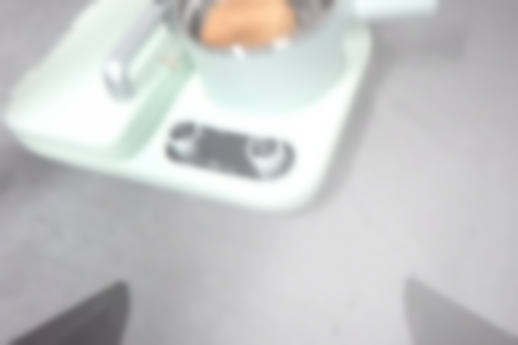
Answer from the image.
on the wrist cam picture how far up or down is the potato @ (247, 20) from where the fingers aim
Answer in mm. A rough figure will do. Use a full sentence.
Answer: Viewed through the wrist-mounted camera, the potato @ (247, 20) is displaced vertically from the gripper's boresight by 84 mm up.
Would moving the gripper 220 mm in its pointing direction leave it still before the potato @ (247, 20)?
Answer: yes
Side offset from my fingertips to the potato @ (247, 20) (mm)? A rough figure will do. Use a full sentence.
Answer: The left/right displacement of the potato @ (247, 20) relative to the tool tip is 16 mm left.
